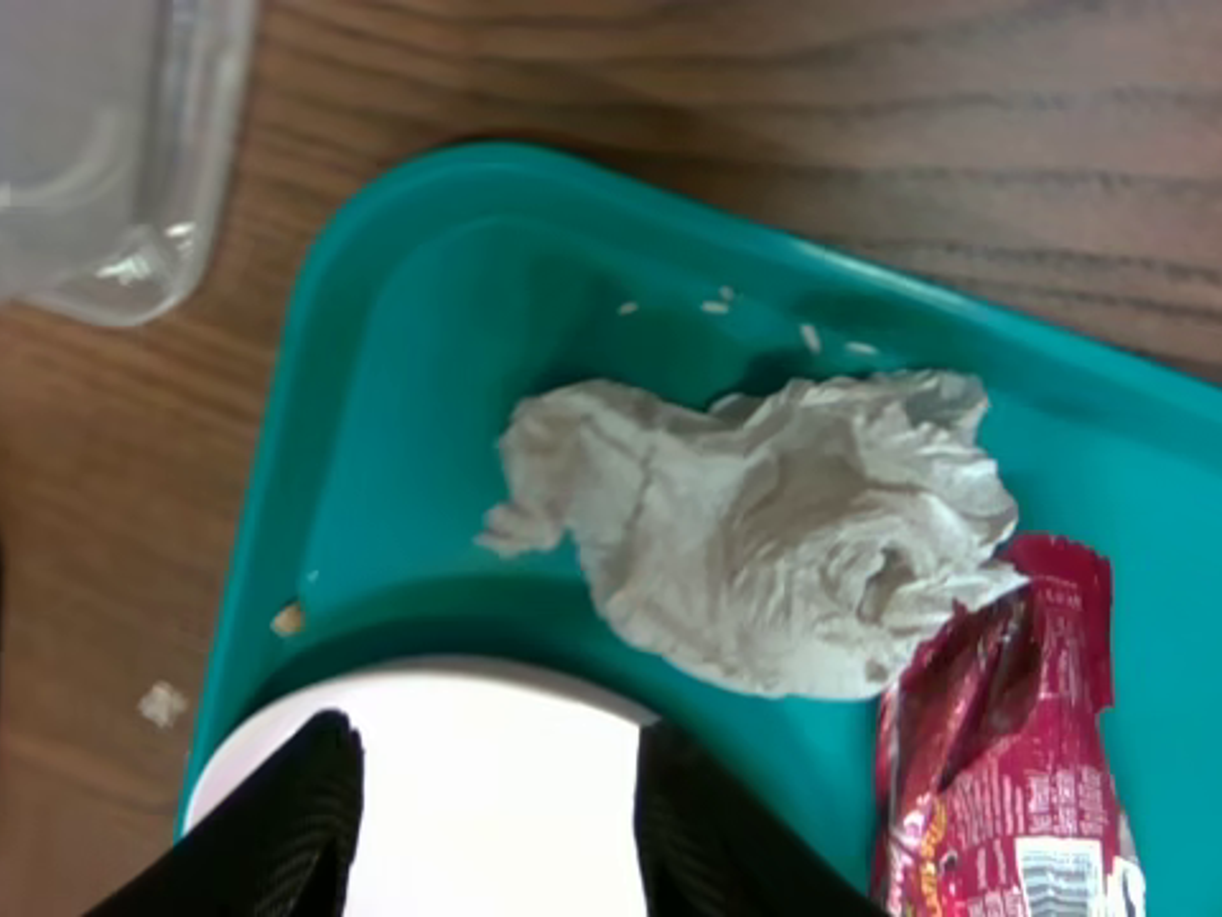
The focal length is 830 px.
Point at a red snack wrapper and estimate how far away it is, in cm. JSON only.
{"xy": [1004, 844], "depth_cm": 18.5}
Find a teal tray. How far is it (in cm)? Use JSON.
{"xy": [484, 255], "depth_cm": 18.0}
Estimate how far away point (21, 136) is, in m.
0.148
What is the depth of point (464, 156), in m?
0.161
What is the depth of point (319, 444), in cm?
20.3
